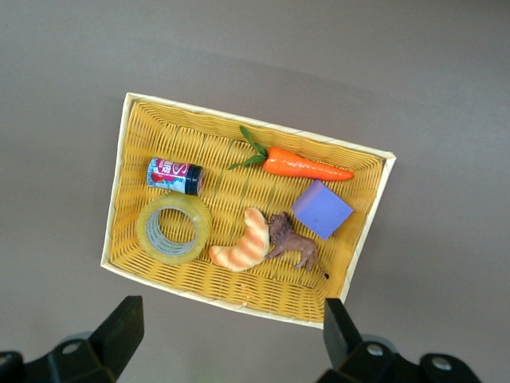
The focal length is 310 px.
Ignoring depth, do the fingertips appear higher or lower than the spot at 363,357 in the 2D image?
higher

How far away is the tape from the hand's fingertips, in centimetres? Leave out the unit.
36.2

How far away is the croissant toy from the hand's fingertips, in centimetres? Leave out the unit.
33.7

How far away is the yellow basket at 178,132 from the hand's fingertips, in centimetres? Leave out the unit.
38.5

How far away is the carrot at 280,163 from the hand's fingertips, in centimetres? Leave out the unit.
32.3

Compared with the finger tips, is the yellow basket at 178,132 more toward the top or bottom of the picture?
top

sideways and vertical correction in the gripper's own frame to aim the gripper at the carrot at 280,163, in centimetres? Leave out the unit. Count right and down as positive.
(5.0, -6.9)

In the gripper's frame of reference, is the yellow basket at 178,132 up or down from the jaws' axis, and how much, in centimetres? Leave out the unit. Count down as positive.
-11.8

